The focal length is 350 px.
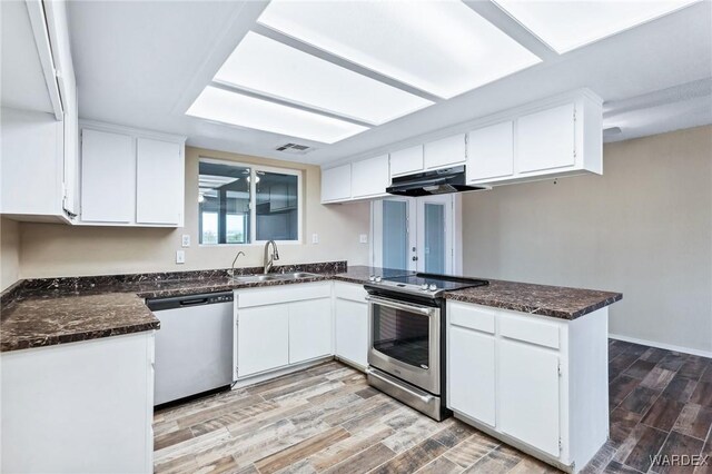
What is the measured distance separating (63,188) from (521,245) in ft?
16.9

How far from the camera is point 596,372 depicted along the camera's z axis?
6.82 ft

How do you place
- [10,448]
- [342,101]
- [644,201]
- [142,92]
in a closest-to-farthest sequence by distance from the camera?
[10,448] → [142,92] → [342,101] → [644,201]

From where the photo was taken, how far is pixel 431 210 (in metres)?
5.54

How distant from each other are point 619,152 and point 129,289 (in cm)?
527

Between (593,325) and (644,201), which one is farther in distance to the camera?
(644,201)

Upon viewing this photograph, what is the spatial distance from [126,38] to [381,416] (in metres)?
2.68

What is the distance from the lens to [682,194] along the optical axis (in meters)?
3.72

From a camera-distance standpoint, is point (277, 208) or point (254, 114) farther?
point (277, 208)

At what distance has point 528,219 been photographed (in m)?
4.99

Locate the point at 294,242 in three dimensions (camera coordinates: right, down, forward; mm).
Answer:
(-727, 59, 4066)

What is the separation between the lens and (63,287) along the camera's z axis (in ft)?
8.77

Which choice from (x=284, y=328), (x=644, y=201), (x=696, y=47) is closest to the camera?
(x=696, y=47)

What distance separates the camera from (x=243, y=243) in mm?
3703

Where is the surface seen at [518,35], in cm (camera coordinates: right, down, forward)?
(76, -94, 160)

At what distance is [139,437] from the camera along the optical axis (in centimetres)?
157

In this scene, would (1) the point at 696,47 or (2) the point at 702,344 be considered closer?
(1) the point at 696,47

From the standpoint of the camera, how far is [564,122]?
2176 millimetres

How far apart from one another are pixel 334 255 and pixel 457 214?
2.61 meters

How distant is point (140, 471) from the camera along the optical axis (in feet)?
5.15

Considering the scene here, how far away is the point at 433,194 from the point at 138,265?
2.73 meters

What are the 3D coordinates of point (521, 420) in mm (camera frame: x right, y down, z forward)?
(972, 1076, 2031)

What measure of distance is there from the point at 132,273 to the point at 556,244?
4.96 meters
